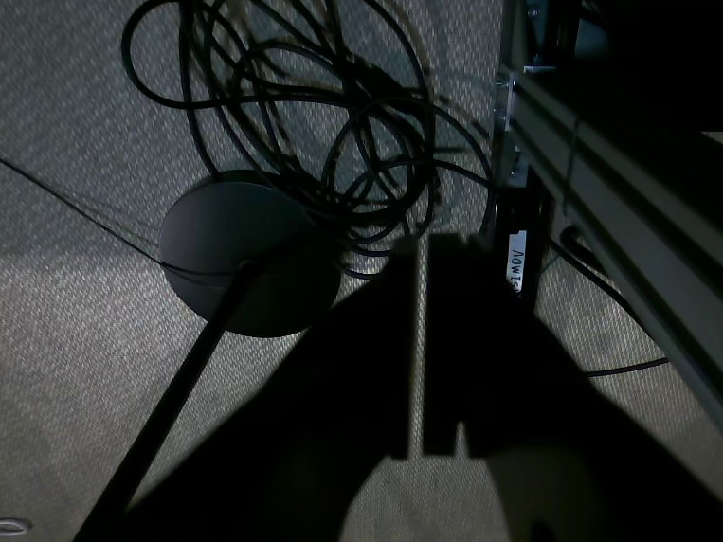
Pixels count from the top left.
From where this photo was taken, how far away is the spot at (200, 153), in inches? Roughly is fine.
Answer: It's about 29 in away.
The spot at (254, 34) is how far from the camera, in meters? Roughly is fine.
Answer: It's about 0.67 m away.
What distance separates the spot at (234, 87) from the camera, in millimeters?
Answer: The depth is 701 mm.
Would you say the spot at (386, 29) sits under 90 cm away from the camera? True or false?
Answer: true
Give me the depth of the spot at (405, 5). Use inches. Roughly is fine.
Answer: Somewhere near 25 in.
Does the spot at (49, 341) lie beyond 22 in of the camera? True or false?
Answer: true
